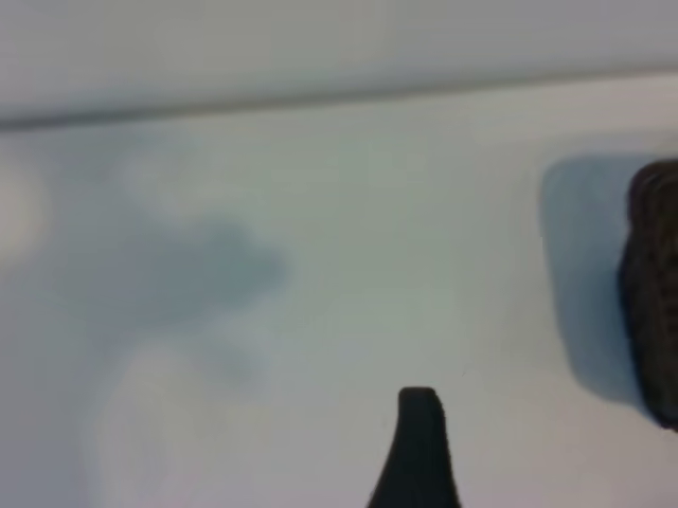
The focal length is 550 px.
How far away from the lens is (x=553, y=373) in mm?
410

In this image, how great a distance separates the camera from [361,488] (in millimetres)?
378

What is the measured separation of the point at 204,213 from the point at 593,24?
1.177 feet

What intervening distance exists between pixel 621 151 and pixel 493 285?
171mm

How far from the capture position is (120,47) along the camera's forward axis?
416 millimetres

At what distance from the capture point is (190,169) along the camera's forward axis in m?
0.436

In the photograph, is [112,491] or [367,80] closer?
[112,491]

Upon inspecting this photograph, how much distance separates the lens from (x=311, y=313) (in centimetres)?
40.7

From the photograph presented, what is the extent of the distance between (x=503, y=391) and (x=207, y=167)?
0.284 meters

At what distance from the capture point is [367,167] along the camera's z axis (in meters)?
0.450

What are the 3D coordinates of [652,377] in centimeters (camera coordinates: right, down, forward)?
(22.1, 9.9, 39.8)

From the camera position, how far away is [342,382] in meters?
0.397

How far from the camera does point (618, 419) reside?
408mm

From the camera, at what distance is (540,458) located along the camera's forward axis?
1.296 feet

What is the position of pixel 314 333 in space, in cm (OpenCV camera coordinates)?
(-2.3, 6.9, 40.4)

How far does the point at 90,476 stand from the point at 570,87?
48.6 cm

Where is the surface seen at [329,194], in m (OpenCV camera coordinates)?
(-0.013, -0.037, 0.439)

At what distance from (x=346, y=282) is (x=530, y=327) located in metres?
0.144

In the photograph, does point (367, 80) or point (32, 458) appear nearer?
point (32, 458)

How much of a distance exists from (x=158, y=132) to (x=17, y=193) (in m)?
0.112
